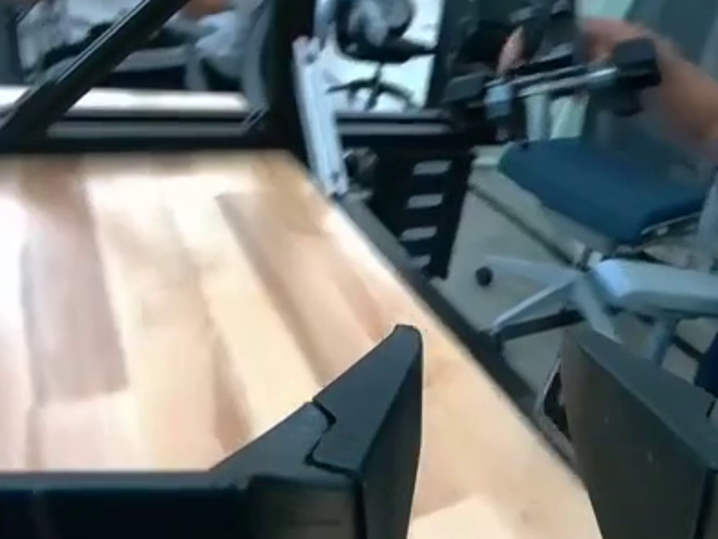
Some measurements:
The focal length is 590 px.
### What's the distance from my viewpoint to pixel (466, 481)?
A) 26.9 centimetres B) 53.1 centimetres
A

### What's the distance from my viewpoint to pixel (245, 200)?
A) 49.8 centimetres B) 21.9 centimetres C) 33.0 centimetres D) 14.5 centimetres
A

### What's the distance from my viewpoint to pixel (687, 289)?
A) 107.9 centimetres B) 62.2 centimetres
B

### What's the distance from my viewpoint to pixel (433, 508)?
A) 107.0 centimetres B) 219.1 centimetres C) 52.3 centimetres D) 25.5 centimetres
D

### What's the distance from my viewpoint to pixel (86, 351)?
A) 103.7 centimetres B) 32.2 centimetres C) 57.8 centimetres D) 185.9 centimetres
B

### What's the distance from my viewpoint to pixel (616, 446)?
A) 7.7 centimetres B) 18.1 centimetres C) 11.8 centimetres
A

